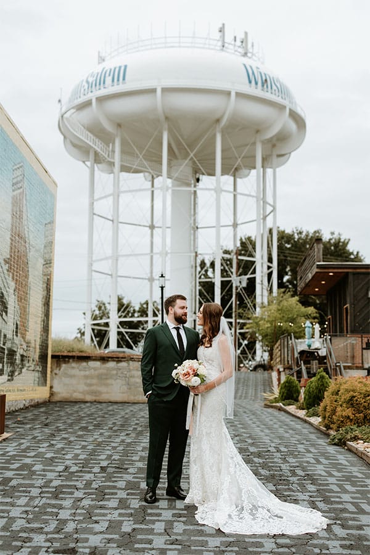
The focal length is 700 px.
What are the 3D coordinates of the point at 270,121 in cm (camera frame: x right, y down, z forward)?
(484, -885, 3956)

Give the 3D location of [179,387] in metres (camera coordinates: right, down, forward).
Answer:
(-0.06, 1.16, 7.36)

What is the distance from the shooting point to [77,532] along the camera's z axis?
19.5 feet

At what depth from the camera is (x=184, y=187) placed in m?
43.0

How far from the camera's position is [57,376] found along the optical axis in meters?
21.0

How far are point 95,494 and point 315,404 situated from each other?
972 cm

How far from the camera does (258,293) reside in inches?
1684

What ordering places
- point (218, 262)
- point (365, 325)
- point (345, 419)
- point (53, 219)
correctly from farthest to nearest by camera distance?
point (218, 262) → point (365, 325) → point (53, 219) → point (345, 419)

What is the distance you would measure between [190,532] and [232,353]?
6.68 feet

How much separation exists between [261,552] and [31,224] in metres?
13.3

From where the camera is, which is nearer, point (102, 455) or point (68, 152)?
point (102, 455)

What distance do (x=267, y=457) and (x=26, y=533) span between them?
4927mm

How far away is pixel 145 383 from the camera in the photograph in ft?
23.8

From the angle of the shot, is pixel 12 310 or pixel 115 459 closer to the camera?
pixel 115 459

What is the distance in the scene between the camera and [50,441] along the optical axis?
11156 mm

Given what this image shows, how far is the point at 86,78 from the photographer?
39.8 m

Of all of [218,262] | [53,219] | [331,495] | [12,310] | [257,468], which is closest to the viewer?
[331,495]

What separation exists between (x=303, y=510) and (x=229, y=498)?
717 millimetres

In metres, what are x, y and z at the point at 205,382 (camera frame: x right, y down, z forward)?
(0.21, 1.08, 7.21)

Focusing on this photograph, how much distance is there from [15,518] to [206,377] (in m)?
2.30

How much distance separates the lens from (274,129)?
40.0 meters

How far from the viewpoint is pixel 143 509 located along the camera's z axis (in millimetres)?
6836
